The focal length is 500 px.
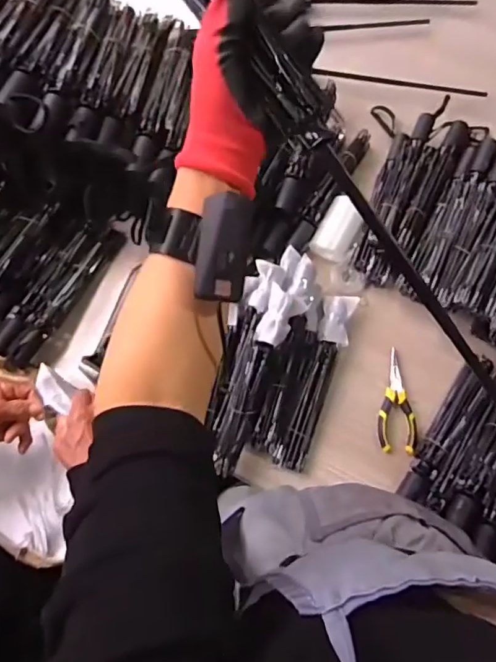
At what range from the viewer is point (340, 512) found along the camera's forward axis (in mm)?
474

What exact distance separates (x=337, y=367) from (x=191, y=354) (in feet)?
1.63

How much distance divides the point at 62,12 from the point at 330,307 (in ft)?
1.93

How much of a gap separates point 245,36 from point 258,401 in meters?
0.50

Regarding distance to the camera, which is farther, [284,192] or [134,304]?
[284,192]

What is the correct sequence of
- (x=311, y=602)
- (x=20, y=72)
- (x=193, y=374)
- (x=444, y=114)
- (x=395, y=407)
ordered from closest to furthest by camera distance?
(x=311, y=602) → (x=193, y=374) → (x=20, y=72) → (x=395, y=407) → (x=444, y=114)

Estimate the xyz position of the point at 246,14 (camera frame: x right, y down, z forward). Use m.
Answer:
(-0.001, -0.227, 0.340)

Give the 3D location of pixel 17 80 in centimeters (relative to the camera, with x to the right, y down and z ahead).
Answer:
(-30.0, -32.6, 63.4)

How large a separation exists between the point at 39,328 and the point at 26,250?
13.4 cm

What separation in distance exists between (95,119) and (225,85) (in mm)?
404

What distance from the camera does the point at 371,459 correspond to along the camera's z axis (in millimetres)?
760

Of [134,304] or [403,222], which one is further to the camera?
[403,222]

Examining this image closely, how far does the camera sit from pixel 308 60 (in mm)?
351

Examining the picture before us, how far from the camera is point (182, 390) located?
1.123ft

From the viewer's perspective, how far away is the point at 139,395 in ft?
1.10

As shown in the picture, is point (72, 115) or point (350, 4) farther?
point (350, 4)

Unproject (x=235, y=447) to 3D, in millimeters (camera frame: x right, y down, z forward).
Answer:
(-17, 167, 734)

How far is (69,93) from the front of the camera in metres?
0.66

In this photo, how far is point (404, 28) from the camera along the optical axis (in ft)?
3.02

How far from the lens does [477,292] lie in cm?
73.0

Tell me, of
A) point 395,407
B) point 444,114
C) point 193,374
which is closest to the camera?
point 193,374

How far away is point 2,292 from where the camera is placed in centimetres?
80.9
